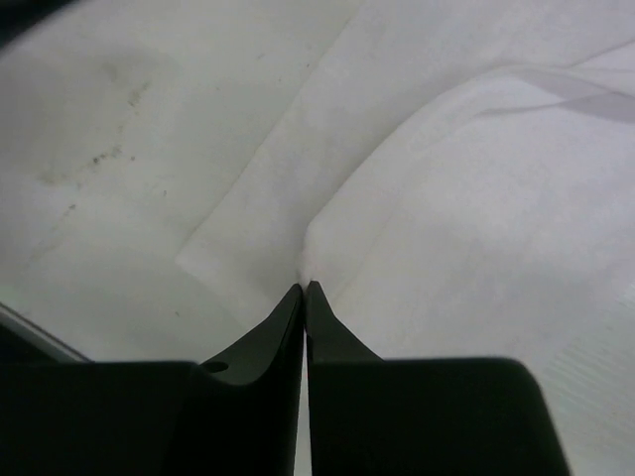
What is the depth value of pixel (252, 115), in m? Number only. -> 0.230
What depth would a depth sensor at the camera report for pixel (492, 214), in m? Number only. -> 0.204
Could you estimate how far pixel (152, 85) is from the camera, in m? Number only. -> 0.243
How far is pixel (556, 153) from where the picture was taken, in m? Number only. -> 0.199
